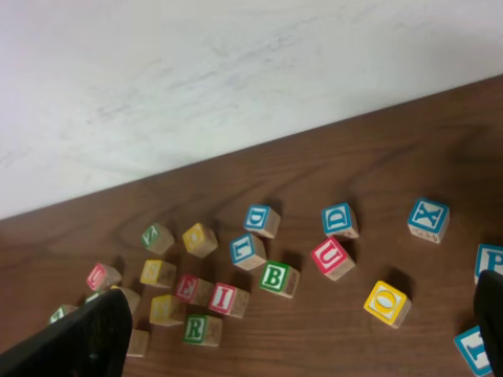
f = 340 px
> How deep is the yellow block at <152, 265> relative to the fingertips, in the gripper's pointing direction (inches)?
11.6in
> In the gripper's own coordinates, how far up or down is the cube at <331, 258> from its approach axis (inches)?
Down by 5.5in
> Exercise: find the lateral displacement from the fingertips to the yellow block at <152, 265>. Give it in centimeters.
Left by 18.9cm
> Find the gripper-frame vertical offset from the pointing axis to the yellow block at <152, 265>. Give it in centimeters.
Down by 21.2cm
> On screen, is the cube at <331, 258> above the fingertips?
Yes
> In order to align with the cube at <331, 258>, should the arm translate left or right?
Right
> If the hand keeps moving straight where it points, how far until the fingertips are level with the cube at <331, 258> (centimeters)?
21.4cm
